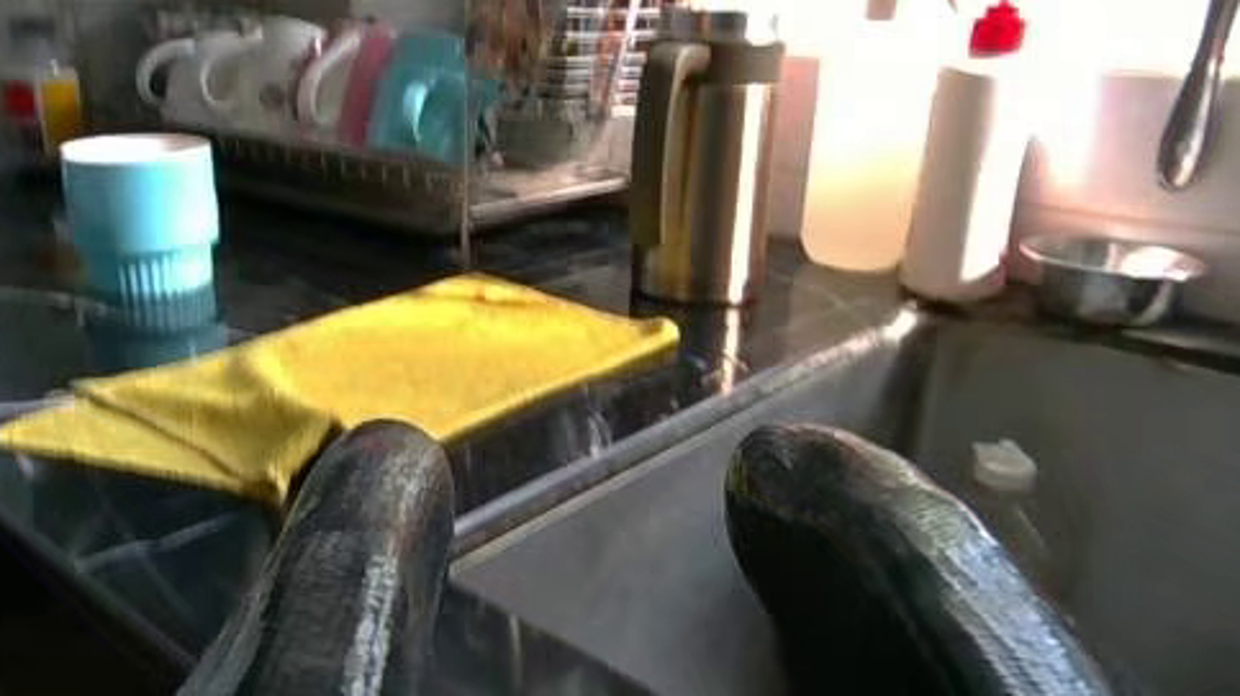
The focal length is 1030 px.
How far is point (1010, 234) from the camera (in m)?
0.553
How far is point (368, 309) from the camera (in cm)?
51.3
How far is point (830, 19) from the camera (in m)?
0.615
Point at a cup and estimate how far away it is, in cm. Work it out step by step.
Position in the image: (139, 191)
Edges: (70, 227), (218, 209)
Span in the image = √((218 - 70)² + (227 - 209)²) = 149 px
Actual span ≈ 7.7 cm
Distance from the camera = focal length · actual span / span in the image = 1030 · 7.7 / 149 = 53.2 cm
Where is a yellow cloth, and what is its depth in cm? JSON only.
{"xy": [453, 355], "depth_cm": 46.0}
